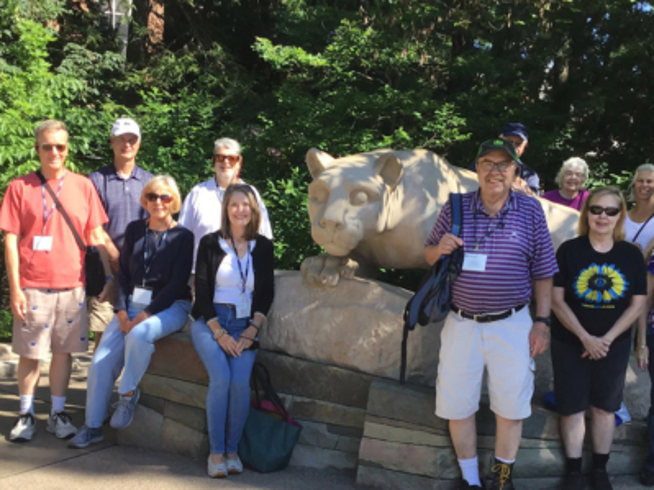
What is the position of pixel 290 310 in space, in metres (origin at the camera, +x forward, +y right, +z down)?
(4.45, -0.22, 0.39)

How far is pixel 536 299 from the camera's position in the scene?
355cm

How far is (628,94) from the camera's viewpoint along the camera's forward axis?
31.1ft

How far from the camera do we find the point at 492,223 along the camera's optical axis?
11.3ft

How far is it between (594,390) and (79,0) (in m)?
10.8

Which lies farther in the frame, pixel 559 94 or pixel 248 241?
pixel 559 94

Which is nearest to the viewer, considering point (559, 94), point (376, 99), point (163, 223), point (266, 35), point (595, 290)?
point (595, 290)

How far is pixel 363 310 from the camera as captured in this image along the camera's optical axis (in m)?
4.23

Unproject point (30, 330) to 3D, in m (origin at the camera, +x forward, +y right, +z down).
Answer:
(4.34, -1.72, 0.49)

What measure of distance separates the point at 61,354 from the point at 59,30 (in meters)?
8.43

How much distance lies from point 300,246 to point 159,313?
3.34 meters

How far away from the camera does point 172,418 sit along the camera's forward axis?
4387 millimetres

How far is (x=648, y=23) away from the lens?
887 cm

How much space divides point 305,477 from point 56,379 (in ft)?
5.52

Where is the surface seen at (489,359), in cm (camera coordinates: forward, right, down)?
(344, 75, 53)

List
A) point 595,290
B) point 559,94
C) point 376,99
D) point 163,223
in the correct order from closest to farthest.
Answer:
point 595,290 < point 163,223 < point 376,99 < point 559,94

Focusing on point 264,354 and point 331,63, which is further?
point 331,63

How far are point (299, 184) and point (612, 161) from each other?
175 inches

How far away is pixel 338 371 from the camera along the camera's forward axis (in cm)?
423

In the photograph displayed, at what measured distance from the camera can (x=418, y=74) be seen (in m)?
9.19

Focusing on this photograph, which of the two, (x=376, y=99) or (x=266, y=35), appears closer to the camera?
(x=376, y=99)

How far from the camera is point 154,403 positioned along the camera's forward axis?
14.7ft

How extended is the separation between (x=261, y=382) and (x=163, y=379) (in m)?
0.72
